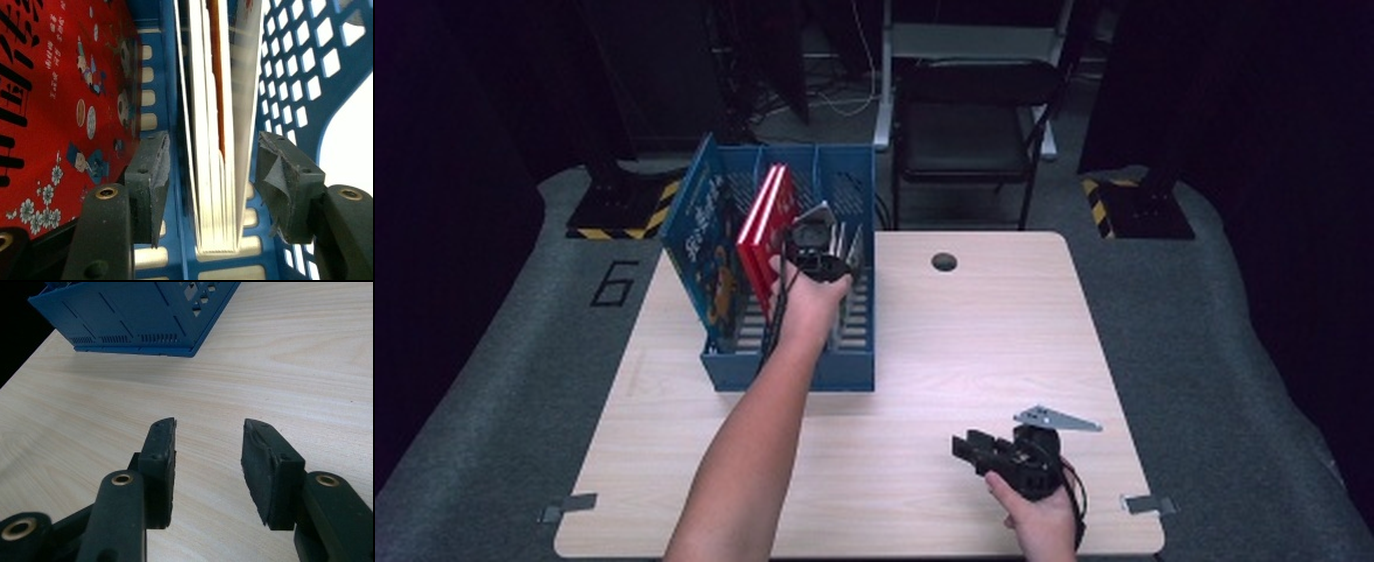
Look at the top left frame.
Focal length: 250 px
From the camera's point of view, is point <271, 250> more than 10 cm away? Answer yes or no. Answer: yes
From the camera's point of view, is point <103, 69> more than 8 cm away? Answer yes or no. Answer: yes
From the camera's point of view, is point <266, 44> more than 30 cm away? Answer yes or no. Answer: no
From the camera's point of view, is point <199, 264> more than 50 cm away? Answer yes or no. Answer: no
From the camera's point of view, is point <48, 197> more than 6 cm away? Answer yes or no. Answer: yes
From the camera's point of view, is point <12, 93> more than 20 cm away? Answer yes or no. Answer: no
